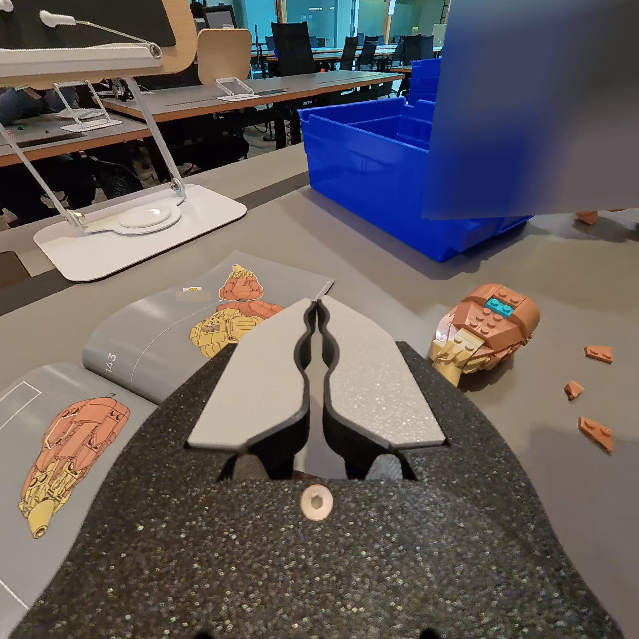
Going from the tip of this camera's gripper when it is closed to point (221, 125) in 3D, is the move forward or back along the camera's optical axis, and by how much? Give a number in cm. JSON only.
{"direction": "forward", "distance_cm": 143.5}

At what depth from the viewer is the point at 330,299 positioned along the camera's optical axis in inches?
4.78

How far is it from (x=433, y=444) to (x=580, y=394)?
0.201 m

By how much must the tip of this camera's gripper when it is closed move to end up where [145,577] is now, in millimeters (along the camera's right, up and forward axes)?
(-26, -49, -103)

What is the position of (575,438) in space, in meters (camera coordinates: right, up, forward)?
(0.160, -0.074, 0.168)

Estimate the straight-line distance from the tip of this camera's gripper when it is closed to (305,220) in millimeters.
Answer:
257

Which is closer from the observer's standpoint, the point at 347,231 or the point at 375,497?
the point at 375,497

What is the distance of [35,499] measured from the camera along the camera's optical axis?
12.7cm

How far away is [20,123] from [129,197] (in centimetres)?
164.7

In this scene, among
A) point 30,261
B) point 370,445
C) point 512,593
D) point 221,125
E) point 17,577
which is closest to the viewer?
point 512,593

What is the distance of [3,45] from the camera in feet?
0.793

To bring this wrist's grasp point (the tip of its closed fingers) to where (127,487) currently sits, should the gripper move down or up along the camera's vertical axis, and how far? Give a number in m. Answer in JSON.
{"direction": "down", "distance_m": 0.044}

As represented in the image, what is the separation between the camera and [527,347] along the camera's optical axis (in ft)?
0.712

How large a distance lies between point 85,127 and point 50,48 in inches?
55.46

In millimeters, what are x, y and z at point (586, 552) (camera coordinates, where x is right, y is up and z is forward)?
(130, -114, 131)

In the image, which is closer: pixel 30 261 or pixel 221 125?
pixel 30 261

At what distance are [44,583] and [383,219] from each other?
0.372 metres

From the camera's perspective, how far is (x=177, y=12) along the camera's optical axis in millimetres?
322

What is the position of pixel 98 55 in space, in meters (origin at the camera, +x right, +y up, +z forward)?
(-0.227, 0.271, 0.274)

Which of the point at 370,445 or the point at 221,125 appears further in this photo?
the point at 221,125

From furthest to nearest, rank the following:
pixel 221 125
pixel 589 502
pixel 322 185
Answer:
1. pixel 221 125
2. pixel 322 185
3. pixel 589 502

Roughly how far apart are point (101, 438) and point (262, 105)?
2.127 meters

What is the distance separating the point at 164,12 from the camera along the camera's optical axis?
1.026ft

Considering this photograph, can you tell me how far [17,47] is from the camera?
24.7 centimetres

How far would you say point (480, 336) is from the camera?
0.175 metres

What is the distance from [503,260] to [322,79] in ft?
9.022

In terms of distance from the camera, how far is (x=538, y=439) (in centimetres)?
16.7
